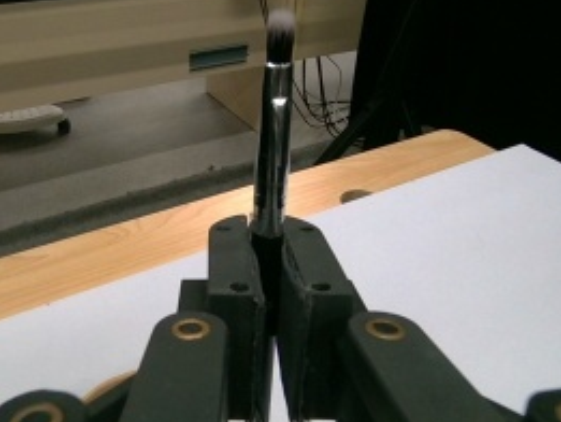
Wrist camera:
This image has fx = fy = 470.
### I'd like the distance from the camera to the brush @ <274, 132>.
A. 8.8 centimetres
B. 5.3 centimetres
A. 8.8 centimetres

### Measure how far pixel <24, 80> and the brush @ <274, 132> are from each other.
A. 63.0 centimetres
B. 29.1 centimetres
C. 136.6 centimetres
C. 136.6 centimetres

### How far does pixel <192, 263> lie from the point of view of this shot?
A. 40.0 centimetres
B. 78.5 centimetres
A. 40.0 centimetres

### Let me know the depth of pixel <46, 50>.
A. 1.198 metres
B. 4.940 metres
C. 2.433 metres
A. 1.198 metres

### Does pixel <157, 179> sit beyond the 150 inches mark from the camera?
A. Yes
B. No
B. No

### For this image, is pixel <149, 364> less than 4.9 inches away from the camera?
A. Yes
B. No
A. Yes

